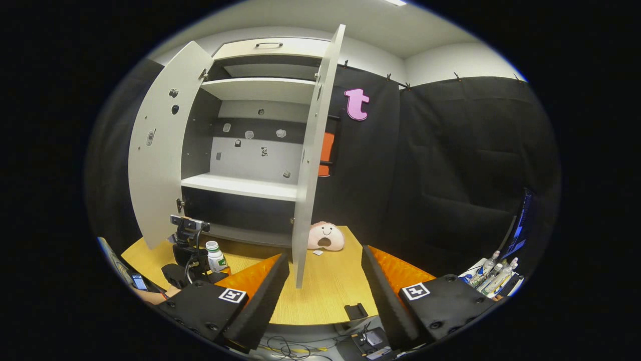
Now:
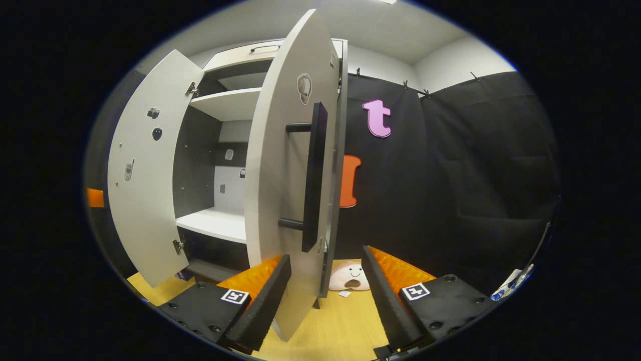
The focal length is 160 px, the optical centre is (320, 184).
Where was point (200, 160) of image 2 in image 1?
[202, 131]
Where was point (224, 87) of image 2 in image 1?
[227, 73]
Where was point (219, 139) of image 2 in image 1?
[218, 115]
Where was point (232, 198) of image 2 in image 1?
[226, 165]
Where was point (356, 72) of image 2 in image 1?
[344, 63]
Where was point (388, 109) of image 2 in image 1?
[367, 97]
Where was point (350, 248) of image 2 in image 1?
[323, 211]
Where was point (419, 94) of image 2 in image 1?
[400, 86]
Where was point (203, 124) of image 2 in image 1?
[207, 102]
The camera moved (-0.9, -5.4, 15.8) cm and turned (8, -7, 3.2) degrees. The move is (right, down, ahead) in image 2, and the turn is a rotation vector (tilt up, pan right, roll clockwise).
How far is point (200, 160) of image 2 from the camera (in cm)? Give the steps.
Same point in image 1: (202, 131)
Lens distortion: too large to triangulate
Estimated depth ≈ 50.3 cm
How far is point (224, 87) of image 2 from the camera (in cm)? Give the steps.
Same point in image 1: (227, 73)
Lens distortion: too large to triangulate
Estimated depth ≈ 50.2 cm
